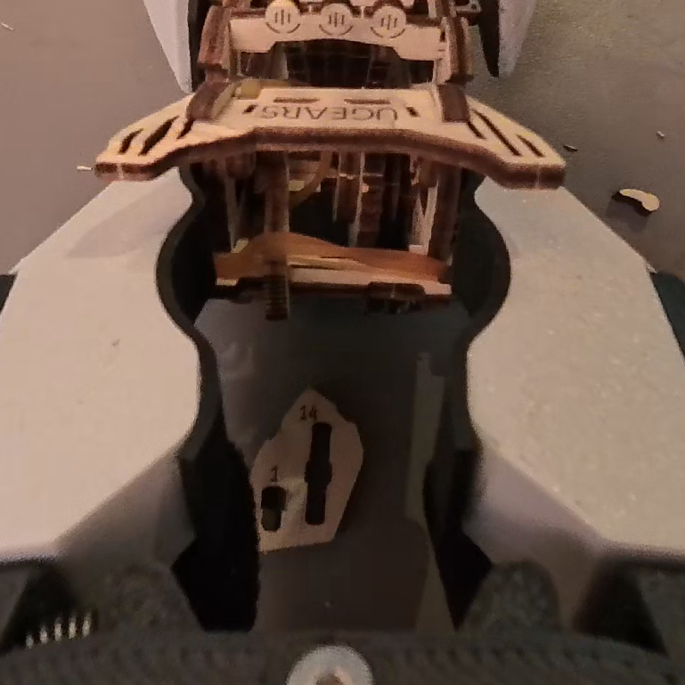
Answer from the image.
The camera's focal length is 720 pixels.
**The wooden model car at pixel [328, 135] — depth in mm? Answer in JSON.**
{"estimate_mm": 92}

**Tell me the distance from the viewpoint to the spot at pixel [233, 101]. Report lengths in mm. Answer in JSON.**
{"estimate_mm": 97}

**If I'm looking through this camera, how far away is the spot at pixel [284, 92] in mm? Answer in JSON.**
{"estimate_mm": 98}

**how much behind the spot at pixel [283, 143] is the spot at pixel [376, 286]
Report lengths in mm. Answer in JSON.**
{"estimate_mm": 33}

